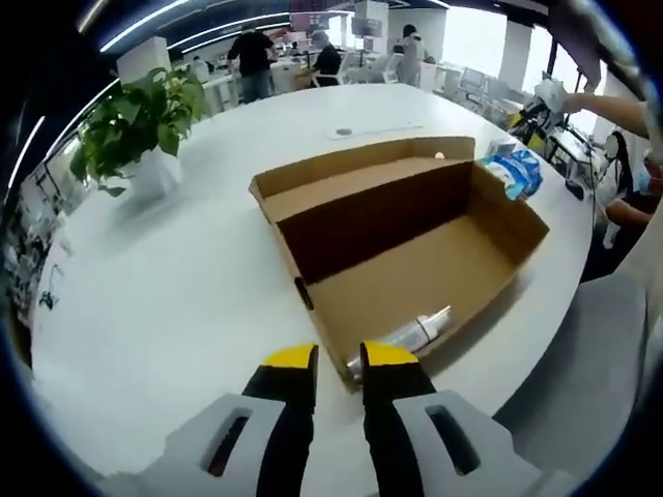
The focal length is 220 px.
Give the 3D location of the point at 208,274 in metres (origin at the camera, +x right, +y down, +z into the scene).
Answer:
(-0.179, 0.039, 0.259)

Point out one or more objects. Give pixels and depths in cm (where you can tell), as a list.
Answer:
- clear bottle (404, 337)
- blue pack (515, 171): 34.4 cm
- round white table (176, 300): 23.4 cm
- potted plant (135, 119)
- open cardboard shoe box (425, 271): 25.4 cm

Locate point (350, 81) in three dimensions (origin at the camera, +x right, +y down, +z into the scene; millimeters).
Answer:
(150, -2267, 2380)

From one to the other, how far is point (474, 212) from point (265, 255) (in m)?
0.319

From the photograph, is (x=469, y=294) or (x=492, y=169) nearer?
(x=469, y=294)

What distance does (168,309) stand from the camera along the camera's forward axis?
0.741ft

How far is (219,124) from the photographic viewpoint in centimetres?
63.4

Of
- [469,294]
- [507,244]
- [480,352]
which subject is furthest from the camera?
[507,244]

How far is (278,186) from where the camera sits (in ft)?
1.056

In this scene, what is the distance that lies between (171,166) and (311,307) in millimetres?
496

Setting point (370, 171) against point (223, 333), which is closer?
point (223, 333)

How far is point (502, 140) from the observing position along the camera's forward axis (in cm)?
39.6

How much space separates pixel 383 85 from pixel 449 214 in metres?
0.998

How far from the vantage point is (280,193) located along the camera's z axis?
1.055 ft

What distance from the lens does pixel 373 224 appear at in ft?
0.833

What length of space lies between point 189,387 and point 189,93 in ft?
1.721

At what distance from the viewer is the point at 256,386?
2.57 inches

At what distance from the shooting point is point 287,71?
6.972 feet
